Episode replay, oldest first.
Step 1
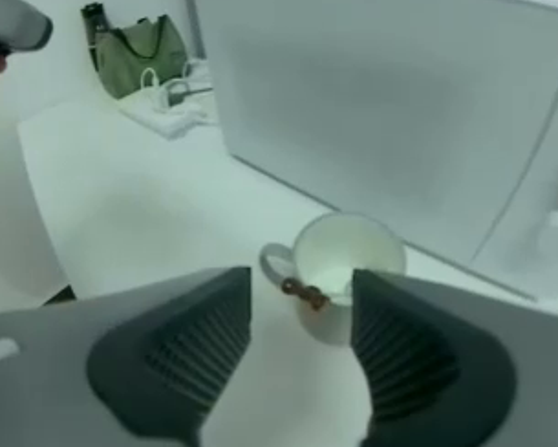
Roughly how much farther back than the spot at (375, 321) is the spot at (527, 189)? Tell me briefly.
Roughly 6.1cm.

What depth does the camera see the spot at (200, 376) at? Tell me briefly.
Approximately 9.6cm.

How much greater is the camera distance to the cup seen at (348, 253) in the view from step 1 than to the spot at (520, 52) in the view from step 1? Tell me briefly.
About 9.7cm further away.

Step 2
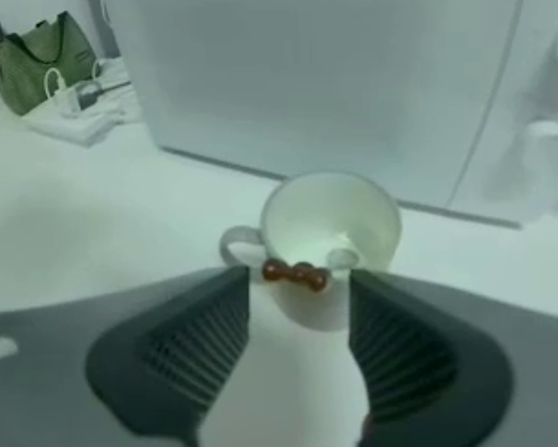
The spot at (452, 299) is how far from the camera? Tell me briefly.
Estimated at 8.3cm.

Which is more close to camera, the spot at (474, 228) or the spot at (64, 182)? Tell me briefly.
Closer: the spot at (474, 228)

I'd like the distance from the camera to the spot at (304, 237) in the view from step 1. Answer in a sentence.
That's 21.6cm.

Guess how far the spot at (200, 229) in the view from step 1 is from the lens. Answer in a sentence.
Its depth is about 34.4cm.

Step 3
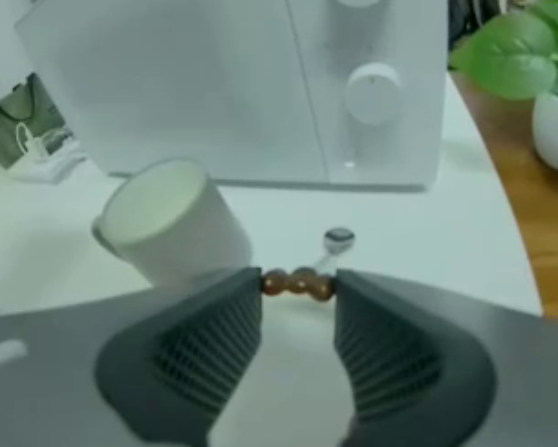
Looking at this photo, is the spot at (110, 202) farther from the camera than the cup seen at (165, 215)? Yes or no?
Yes.

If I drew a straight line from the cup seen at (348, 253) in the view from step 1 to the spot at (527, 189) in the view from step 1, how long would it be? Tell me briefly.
About 14.3cm.

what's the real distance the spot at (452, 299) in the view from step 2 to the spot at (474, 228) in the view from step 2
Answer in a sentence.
It's about 20.9cm.

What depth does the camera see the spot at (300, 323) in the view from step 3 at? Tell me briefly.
19.6cm from the camera.

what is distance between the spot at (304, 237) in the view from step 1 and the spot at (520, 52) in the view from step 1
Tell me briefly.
Estimated: 19.4cm.

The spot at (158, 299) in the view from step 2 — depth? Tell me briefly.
9.0cm or so.

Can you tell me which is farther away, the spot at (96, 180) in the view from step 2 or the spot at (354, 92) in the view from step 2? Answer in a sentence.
The spot at (96, 180) in the view from step 2 is deeper.

